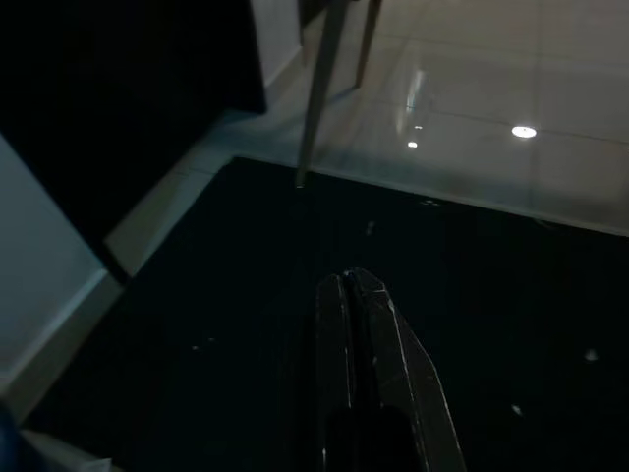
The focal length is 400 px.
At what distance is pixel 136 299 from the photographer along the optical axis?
96.3 cm

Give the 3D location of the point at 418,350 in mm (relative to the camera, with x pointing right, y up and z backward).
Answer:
(19, -21, -75)

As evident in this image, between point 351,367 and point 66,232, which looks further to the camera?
point 66,232

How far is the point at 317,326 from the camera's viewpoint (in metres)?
0.080

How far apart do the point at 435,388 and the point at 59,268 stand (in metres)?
0.942

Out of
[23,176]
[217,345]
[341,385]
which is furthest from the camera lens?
[217,345]

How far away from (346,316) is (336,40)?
934 millimetres

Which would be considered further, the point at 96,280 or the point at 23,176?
the point at 96,280

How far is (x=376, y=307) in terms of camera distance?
8.2cm

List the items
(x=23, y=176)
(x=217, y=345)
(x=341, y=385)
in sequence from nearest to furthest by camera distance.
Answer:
(x=341, y=385) < (x=23, y=176) < (x=217, y=345)

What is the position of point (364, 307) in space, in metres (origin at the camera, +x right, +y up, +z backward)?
(0.009, -0.014, -0.082)

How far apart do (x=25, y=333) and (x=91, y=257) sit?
0.632 ft

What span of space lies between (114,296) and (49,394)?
0.774 feet

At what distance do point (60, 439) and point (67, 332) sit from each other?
0.686ft

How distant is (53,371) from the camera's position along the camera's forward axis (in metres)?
0.860

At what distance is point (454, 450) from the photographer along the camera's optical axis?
2.39 inches

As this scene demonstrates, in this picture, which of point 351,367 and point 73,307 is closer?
point 351,367

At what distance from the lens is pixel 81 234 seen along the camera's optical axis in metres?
0.855

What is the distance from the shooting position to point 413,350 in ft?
0.245

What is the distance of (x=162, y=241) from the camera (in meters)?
1.066

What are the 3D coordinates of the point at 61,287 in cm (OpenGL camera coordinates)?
(-54.0, -10.7, -84.2)

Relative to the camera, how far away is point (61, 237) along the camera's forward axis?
0.811m

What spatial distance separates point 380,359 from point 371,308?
0.013 meters
